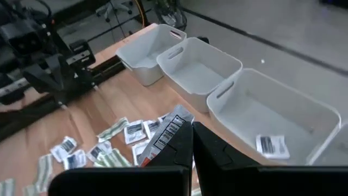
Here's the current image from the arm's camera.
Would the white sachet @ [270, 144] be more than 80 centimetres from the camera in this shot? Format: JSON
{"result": false}

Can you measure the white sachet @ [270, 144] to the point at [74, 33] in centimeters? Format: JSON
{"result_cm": 333}

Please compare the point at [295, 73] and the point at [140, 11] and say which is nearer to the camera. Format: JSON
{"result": "point at [295, 73]"}

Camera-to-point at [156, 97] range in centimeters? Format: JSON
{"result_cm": 49}

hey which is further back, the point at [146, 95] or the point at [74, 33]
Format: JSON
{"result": "point at [74, 33]"}

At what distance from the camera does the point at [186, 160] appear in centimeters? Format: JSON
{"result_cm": 6}

